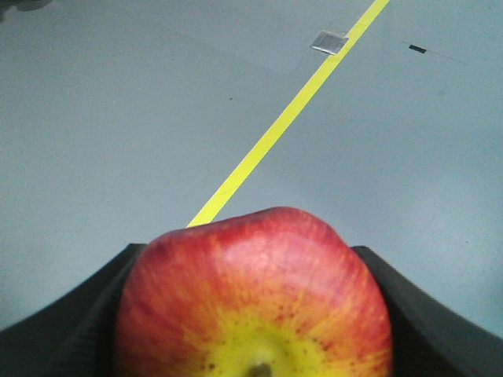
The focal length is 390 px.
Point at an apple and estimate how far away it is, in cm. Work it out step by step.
Position in the image: (261, 294)
Edges: (122, 292), (380, 292)
Span in pixels = 380 - 122 = 258 px
True span ≈ 6.0 cm
Distance from the camera = focal length · true span / span in pixels = 390 · 6.0 / 258 = 9.1 cm
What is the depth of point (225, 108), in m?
1.50
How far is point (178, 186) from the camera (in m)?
1.34
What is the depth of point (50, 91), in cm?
166.4
